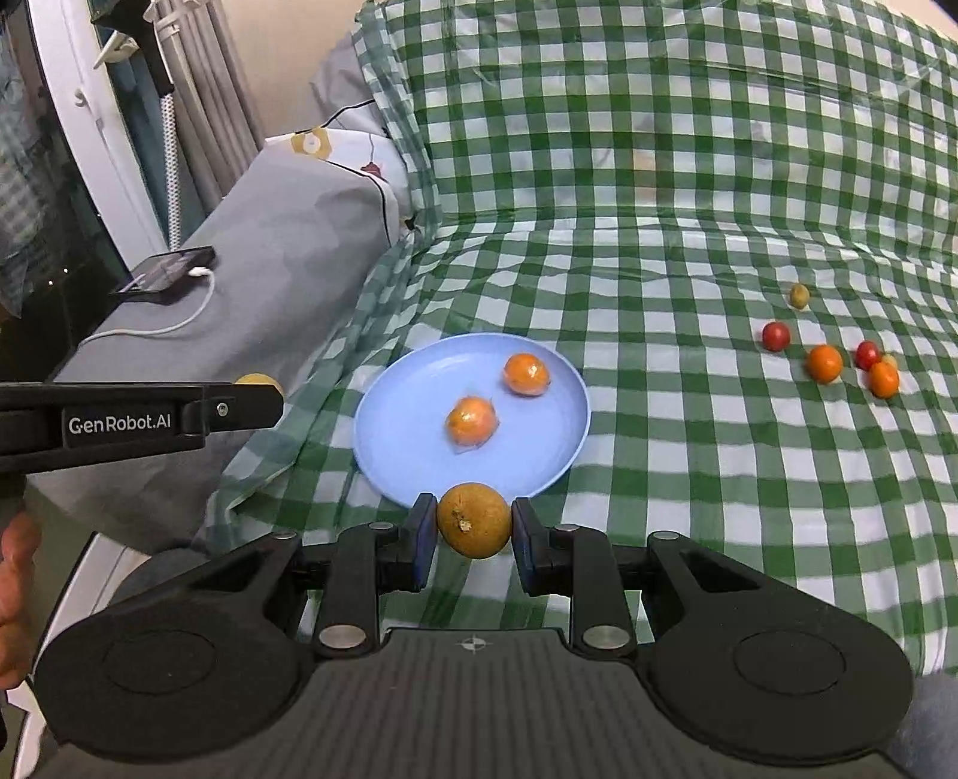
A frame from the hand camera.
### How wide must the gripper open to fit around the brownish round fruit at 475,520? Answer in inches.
About 0.8 inches across.

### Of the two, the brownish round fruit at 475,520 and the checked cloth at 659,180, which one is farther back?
I think the checked cloth.

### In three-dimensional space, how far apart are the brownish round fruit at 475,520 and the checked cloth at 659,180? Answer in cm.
I'd say 60.6 centimeters.

